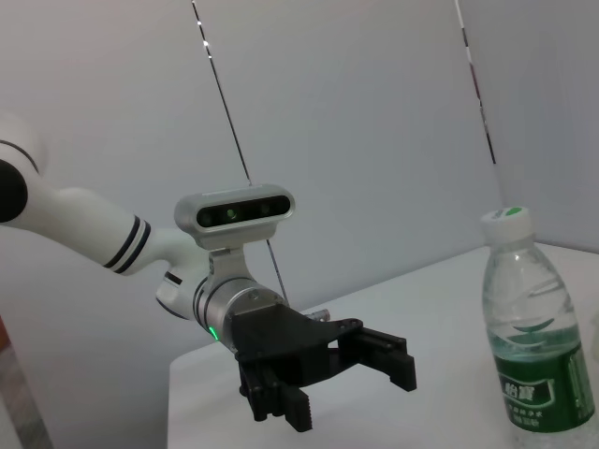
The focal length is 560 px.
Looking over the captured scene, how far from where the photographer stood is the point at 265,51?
87.8cm

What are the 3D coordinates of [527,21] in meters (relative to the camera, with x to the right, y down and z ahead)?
(0.298, -0.275, 0.771)

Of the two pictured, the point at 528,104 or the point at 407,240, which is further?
the point at 407,240

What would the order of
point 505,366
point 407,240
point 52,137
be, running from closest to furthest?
point 505,366 → point 52,137 → point 407,240

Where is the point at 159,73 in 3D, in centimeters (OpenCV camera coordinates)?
(-21.8, -22.7, 84.9)

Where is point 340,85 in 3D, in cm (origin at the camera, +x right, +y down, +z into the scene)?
(5.5, -22.4, 90.7)

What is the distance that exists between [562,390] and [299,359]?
174mm

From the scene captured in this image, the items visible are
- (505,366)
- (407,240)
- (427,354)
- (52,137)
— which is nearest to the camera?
(505,366)

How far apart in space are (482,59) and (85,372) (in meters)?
0.782

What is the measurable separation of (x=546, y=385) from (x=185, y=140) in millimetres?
644

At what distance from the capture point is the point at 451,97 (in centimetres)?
94.4

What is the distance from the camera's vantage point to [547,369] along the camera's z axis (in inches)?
14.78

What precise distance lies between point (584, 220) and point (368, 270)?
1.102ft

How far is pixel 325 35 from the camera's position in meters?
0.892

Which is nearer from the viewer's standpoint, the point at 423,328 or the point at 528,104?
the point at 423,328

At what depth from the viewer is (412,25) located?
916 mm

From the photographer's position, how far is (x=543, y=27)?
2.438 feet

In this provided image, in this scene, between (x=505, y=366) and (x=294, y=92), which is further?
(x=294, y=92)

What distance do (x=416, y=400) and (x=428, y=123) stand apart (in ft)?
1.761

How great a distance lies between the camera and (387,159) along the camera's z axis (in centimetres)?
93.8

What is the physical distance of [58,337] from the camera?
85.0 centimetres

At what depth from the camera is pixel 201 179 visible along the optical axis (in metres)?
0.882

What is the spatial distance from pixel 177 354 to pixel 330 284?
10.61 inches
